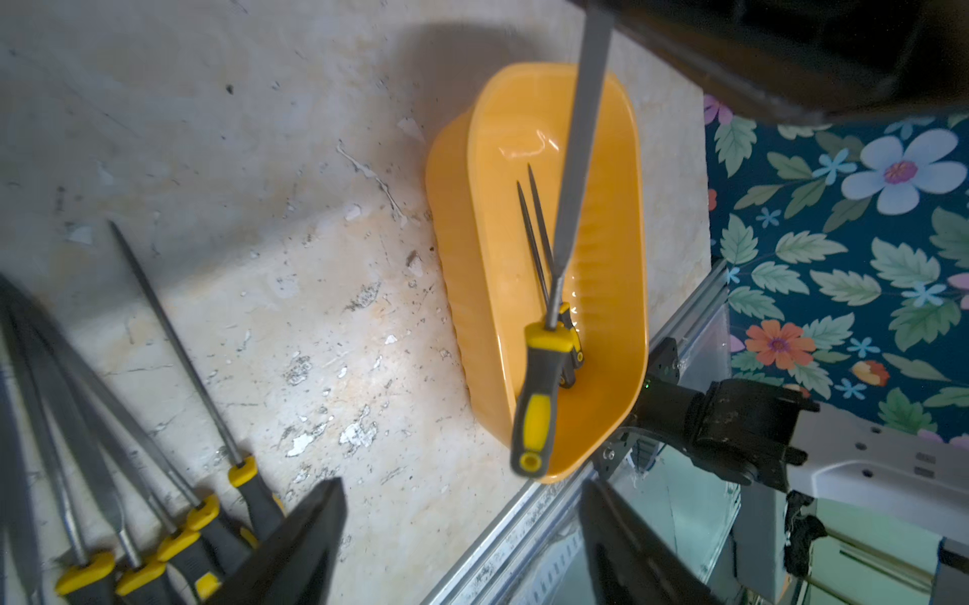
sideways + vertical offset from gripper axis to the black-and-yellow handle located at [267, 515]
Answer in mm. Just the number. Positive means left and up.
[104, -81]
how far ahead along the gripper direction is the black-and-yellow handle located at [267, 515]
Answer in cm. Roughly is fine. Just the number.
5
